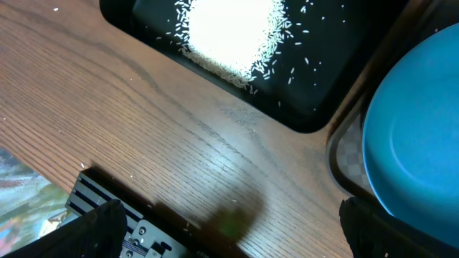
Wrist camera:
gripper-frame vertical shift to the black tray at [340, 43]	up 5cm
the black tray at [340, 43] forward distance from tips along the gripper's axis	19cm
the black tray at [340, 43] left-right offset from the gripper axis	right 11cm
